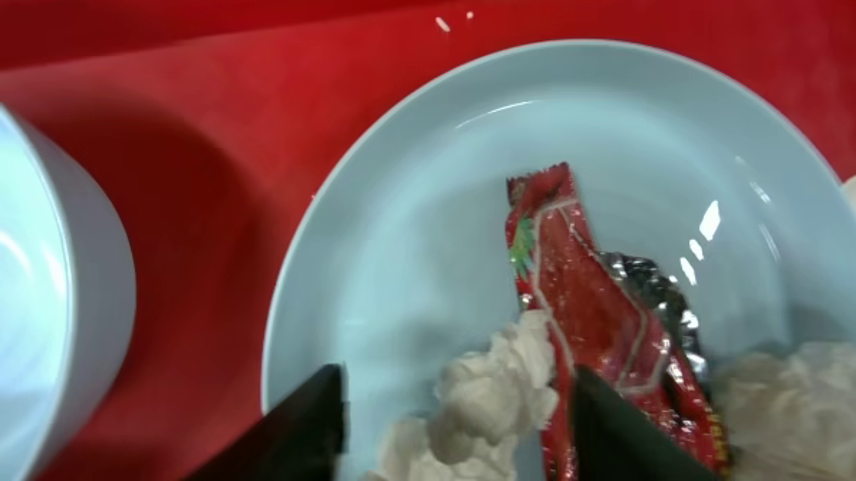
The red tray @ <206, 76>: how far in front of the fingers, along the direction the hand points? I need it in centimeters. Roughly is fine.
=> 7
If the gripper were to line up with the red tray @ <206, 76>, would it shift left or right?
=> left
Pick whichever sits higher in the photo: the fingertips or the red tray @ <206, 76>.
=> the red tray @ <206, 76>
